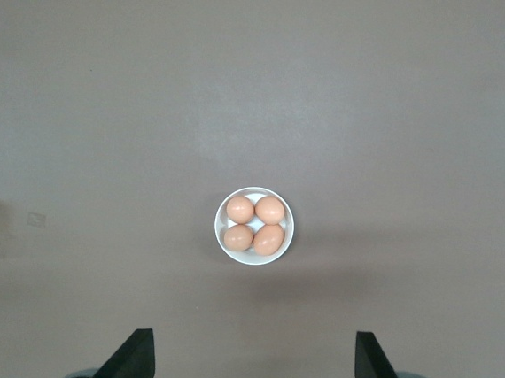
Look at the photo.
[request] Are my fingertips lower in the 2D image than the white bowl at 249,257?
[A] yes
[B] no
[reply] [A] yes
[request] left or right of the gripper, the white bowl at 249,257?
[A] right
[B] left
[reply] [B] left
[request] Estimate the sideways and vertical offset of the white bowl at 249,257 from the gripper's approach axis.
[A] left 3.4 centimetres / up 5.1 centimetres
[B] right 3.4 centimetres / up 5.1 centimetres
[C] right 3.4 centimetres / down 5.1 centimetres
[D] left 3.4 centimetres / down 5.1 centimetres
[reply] [D] left 3.4 centimetres / down 5.1 centimetres
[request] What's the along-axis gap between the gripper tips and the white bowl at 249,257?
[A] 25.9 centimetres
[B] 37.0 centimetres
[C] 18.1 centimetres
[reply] [B] 37.0 centimetres
